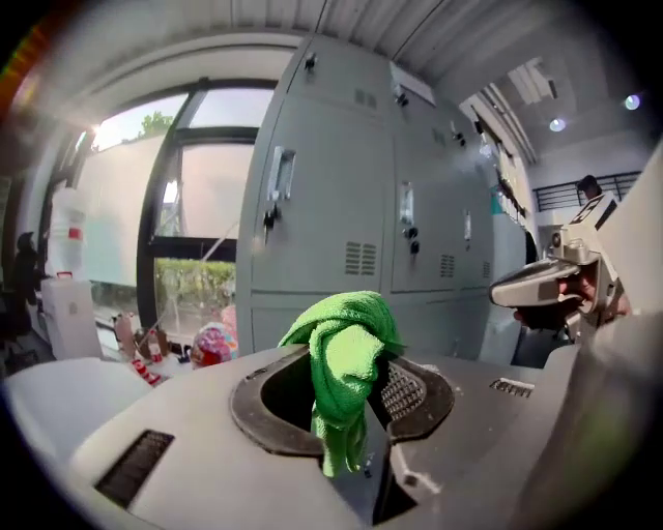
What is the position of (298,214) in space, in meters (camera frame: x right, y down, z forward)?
(-0.066, -0.093, 0.280)

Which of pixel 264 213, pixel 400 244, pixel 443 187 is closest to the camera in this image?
pixel 264 213

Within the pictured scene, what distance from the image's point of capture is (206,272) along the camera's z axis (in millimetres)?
875

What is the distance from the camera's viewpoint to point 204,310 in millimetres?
884

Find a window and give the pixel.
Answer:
[192,197]

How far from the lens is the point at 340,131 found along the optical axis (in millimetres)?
297

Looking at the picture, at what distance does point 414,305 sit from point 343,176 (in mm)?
355

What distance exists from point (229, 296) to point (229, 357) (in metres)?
0.43

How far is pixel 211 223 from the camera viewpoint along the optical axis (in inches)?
36.53

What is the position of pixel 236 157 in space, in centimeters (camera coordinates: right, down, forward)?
(-72.9, -79.7, 92.4)

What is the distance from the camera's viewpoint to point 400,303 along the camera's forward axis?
1.171 feet

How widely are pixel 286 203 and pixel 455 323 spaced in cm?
61.4

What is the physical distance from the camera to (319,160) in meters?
0.29

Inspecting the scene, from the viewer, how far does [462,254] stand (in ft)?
1.44

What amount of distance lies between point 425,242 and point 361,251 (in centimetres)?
19.5

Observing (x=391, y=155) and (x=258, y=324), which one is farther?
(x=391, y=155)

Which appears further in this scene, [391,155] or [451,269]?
[451,269]

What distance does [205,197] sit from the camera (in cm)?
89.3

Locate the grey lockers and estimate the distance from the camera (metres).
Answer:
(334, 192), 0.299 metres

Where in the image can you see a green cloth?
[346, 347]
